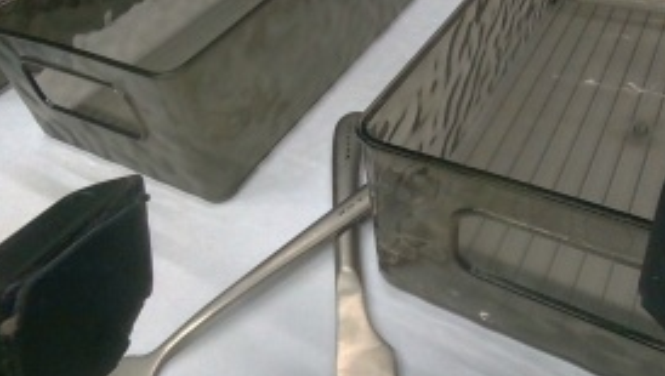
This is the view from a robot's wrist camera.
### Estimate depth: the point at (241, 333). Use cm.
About 20.8 cm from the camera.

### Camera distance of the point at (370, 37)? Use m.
It's roughly 0.332 m from the lens.

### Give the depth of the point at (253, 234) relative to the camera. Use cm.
24.3 cm.

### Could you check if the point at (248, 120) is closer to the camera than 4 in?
Nope

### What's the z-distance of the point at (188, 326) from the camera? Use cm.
Close to 20.9 cm.

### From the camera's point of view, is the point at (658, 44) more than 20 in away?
Nope

